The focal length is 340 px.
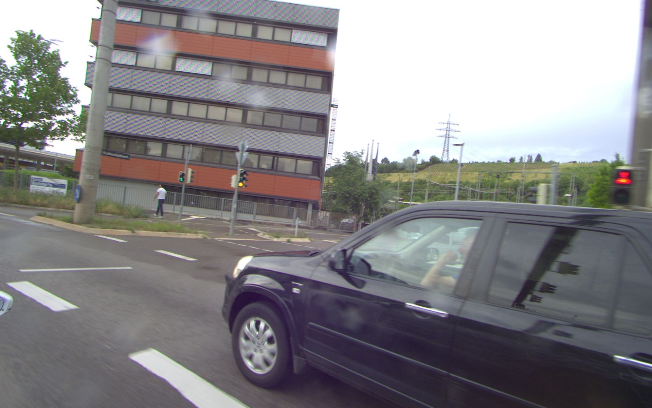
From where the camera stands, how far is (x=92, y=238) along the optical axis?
9.87m

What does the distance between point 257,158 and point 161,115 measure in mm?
9869

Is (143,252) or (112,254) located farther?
(143,252)

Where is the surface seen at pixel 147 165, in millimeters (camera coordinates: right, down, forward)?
(-16806, -4316, 31287)

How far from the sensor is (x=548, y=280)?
1897mm

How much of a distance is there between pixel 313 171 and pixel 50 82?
64.9 feet

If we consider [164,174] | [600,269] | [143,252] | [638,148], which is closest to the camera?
[600,269]

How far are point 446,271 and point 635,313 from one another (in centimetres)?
144

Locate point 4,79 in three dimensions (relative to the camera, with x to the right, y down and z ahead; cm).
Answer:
(-1697, -675, 1763)

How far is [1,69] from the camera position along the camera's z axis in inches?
675

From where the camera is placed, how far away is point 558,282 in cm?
180

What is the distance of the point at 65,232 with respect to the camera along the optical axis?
10.3m

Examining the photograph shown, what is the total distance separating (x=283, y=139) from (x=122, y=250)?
80.1 feet

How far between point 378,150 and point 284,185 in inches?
387

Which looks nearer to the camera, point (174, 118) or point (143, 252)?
point (143, 252)

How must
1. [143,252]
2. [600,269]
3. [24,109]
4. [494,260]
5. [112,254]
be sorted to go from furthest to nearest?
[24,109]
[143,252]
[112,254]
[494,260]
[600,269]

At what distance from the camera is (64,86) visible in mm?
19222

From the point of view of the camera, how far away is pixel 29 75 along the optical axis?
687 inches

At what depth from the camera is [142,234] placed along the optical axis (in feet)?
38.7

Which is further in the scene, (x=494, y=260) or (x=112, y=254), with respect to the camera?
(x=112, y=254)

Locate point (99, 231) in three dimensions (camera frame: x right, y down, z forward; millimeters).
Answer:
(-7344, 576, 10807)

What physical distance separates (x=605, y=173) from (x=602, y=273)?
3274cm

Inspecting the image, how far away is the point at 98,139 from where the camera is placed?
1176 cm
